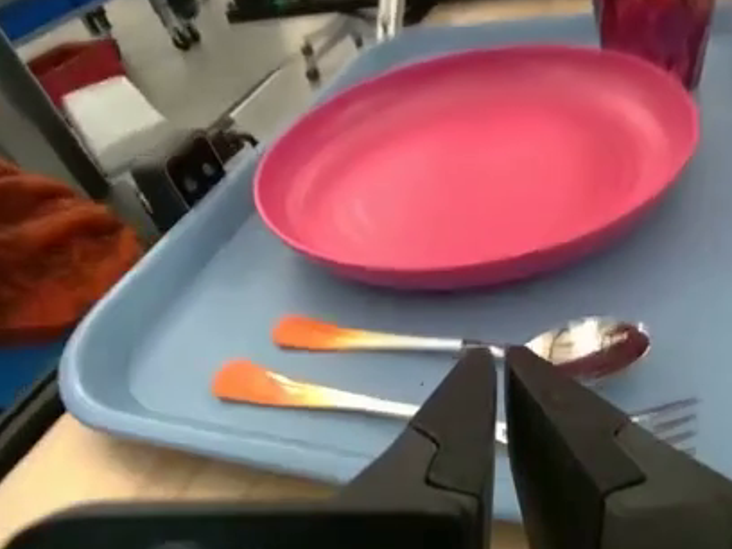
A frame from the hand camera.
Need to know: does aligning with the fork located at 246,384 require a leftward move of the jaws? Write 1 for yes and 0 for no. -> 1
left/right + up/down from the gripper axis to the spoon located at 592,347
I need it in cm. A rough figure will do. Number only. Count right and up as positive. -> [4, -5]
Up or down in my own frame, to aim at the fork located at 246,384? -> down
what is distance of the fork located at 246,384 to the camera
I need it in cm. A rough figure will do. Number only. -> 25
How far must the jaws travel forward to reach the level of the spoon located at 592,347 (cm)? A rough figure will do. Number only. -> 10
